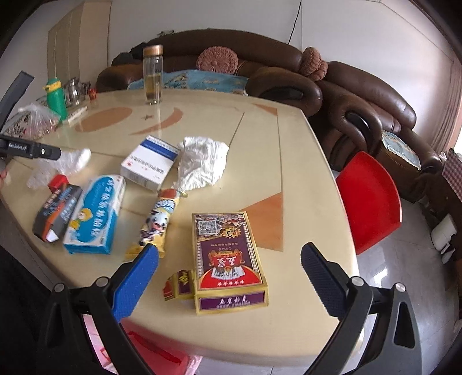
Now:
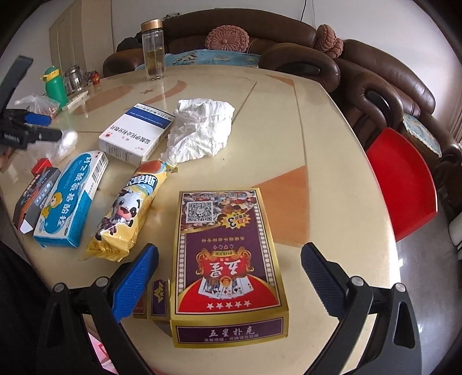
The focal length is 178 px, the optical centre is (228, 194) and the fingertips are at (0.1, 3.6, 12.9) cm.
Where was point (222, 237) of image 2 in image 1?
[223, 243]
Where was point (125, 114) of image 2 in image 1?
[140, 145]
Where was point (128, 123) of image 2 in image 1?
[144, 154]
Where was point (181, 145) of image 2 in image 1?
[190, 177]
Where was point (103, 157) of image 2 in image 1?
[123, 181]
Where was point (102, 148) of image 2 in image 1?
[122, 173]
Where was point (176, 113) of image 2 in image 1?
[181, 148]
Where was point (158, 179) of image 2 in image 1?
[176, 203]
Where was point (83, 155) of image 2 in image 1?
[104, 178]
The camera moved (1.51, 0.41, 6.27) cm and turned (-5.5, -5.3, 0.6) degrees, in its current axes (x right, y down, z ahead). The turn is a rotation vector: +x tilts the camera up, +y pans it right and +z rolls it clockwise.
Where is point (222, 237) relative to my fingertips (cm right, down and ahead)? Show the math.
In image 1: (223, 243)
Lens distortion: small
With the camera's turn undone = (223, 243) rotated by (5.5, 5.3, -0.6) degrees = (240, 225)
Shift in x = 240 - 222 = 18 px
Pixels from centre = 240 - 228 = 12 px
Depth = (focal length * move right - pixels from centre * move ahead) / shift = (178 * 1.51 - 12 * 6.27) / 18 = (268.78 - 75.24) / 18 = 193.54 / 18 = 10.8 cm
Right of the camera = (x - centre x) * depth / focal length = (222 - 228) * 10.8 / 178 = -0.4 cm
Down from the camera = (y - centre y) * depth / focal length = (237 - 194) * 10.8 / 178 = 2.6 cm
Offset = (right, down, depth) - fingertips = (-0.4, 2.6, 10.8) - (0.1, 3.6, 12.9) = (-0.5, -1.0, -2.1) cm
Between the fingers? maybe
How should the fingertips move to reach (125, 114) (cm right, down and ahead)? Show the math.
In image 1: (140, 145)
Lens distortion: too large to triangulate
Depth by eye: about 17.3 cm
Right of the camera: about -12.5 cm
Down from the camera: about -9.8 cm
Offset = (right, down, depth) - fingertips = (-12.5, -9.8, 17.3) - (0.1, 3.6, 12.9) = (-12.6, -13.4, 4.4) cm
Between the fingers? no
